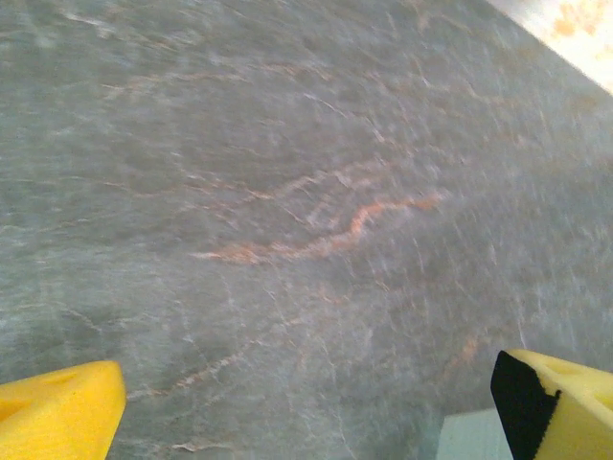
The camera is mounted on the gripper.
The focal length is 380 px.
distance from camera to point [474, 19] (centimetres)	35.5
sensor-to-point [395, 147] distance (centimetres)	25.6
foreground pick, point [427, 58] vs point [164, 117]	point [164, 117]
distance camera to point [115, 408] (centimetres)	9.1
